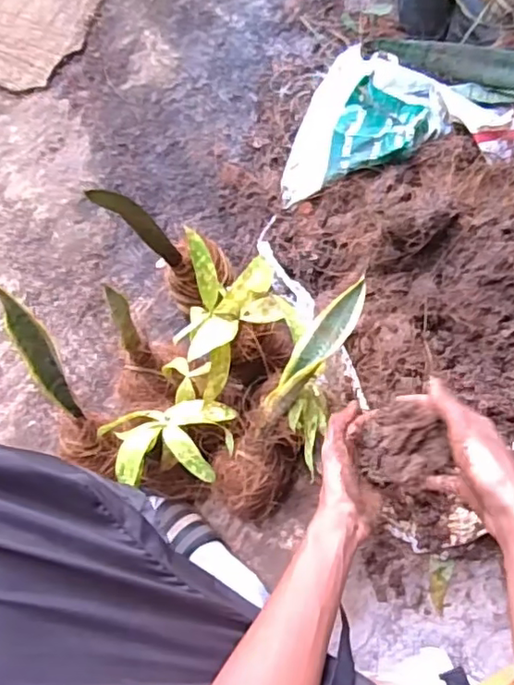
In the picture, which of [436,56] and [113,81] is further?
[113,81]

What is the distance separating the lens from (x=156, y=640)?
411 mm

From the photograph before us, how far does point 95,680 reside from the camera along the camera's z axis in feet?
1.241

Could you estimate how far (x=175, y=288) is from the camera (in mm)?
770

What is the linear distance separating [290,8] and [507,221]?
17.40 inches

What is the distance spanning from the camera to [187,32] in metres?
0.897

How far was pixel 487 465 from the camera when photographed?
0.443 m

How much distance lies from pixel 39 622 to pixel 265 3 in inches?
32.88

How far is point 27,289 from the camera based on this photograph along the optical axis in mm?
887

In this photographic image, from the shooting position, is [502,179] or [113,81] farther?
[113,81]

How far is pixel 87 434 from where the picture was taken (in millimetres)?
680

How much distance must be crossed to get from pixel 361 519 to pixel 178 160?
1.833ft

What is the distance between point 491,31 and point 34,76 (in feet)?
2.032

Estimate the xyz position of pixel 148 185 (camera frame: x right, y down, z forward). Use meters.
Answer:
(-0.147, -0.212, 0.873)

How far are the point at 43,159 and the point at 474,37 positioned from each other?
590 mm

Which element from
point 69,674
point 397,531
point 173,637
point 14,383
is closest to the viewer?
point 69,674

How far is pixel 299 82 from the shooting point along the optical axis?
0.846 meters

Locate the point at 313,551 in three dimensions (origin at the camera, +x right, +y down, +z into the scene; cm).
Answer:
(4.9, 18.0, 51.1)

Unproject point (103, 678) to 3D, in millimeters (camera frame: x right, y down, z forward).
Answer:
(-99, 217, 382)

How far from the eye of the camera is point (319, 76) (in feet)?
2.747

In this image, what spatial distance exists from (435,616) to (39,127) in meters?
0.847

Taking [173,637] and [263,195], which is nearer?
[173,637]

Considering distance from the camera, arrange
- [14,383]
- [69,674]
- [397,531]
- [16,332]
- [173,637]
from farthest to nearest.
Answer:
1. [14,383]
2. [397,531]
3. [16,332]
4. [173,637]
5. [69,674]
